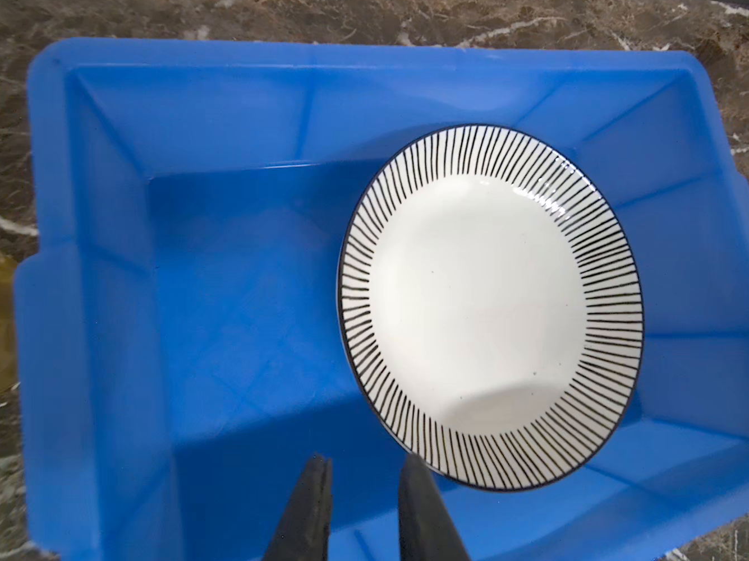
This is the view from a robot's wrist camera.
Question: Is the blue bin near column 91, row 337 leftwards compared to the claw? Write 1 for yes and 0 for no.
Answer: 1

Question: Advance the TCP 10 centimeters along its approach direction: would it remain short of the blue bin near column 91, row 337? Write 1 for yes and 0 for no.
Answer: 0

